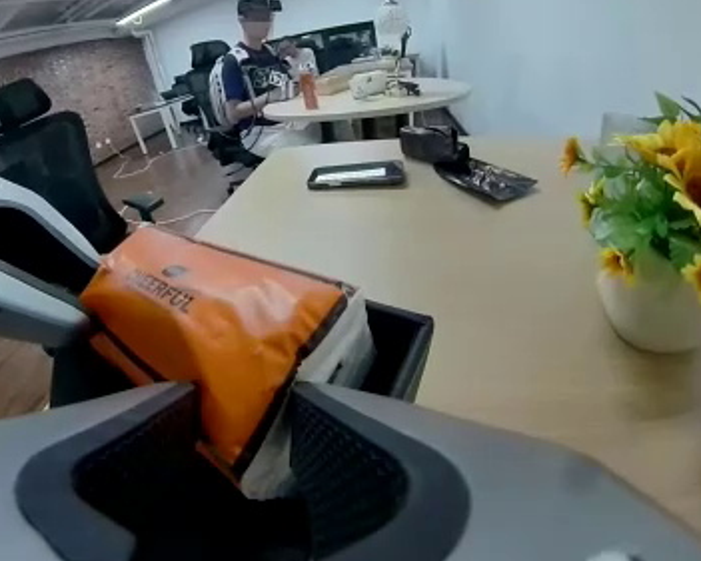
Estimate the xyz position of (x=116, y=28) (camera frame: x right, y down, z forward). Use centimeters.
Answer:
(-377.1, -445.3, 304.6)

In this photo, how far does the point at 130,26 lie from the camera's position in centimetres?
321.9

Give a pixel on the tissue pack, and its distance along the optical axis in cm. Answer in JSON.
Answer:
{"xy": [208, 322], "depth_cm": 10.8}

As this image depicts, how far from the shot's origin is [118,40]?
3280 millimetres

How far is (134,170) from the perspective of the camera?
11.026 ft

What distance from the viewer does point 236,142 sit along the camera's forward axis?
1.694 metres

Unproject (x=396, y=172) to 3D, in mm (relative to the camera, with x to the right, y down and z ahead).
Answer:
(83, -178, 502)

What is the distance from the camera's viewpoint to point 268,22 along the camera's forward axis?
1.283 m

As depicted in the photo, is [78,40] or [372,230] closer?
[372,230]

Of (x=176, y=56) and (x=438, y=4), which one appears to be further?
(x=176, y=56)

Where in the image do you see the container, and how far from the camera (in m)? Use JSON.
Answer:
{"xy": [410, 344], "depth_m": 0.160}

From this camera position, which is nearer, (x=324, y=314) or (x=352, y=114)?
(x=324, y=314)

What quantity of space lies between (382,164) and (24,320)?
1.801 ft

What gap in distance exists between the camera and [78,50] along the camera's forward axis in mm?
2672

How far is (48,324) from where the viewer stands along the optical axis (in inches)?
3.80

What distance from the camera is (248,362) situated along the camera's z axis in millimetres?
104

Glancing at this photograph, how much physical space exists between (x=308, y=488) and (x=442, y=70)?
184.00 inches

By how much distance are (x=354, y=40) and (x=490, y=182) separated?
5.227m

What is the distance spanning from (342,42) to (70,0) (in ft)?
14.311
